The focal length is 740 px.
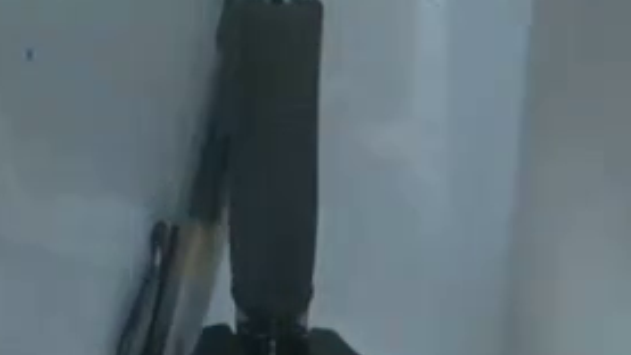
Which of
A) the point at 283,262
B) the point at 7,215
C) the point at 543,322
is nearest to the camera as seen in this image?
the point at 283,262

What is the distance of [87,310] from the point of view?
0.145 m

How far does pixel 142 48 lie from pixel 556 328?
100 millimetres

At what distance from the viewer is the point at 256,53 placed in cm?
8.8

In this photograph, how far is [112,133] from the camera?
5.30 inches

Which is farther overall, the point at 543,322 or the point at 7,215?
the point at 543,322

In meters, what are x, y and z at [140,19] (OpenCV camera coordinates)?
(-0.031, -0.027, 0.129)

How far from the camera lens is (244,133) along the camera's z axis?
0.090 metres

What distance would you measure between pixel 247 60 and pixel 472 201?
83 millimetres

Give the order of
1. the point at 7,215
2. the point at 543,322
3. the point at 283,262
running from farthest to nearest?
the point at 543,322 → the point at 7,215 → the point at 283,262

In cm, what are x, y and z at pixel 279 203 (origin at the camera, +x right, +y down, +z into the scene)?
(-0.5, 0.3, 9.2)

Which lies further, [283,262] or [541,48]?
[541,48]

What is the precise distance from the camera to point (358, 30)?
5.53 inches

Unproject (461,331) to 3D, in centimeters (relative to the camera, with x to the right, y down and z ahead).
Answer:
(3.2, 3.5, 17.0)

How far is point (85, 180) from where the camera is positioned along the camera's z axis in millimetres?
136

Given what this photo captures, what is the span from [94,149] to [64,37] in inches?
0.82

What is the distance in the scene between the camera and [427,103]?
5.86 inches

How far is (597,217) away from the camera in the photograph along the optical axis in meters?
0.147

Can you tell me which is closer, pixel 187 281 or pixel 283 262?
pixel 283 262

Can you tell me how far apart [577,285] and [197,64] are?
8.6cm

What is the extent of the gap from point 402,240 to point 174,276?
48 millimetres

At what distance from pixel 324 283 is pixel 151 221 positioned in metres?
0.039

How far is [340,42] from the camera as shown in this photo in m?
0.140
